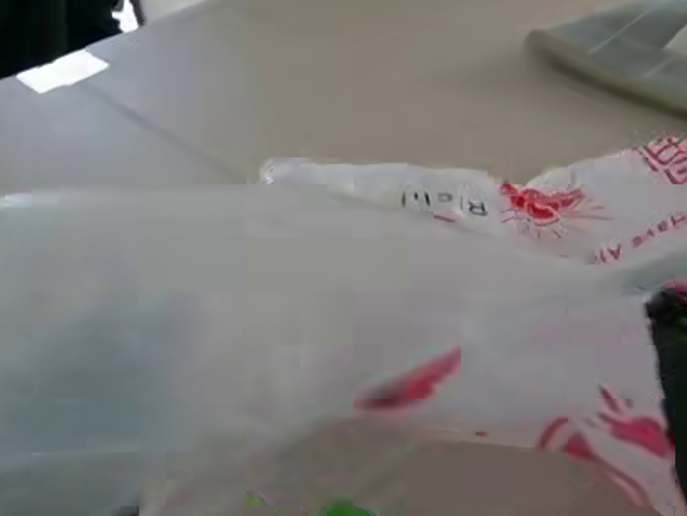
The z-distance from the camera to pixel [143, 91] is 52.3cm.
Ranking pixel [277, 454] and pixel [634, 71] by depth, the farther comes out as pixel [634, 71].
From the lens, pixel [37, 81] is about 57.9cm away.
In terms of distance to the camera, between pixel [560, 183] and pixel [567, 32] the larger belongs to pixel [567, 32].
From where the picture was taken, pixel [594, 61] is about 38.9cm away.
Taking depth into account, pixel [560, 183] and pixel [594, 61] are 22.3cm apart.
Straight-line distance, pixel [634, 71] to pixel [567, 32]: 7.1cm.
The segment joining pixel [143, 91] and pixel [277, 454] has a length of 44.7cm.
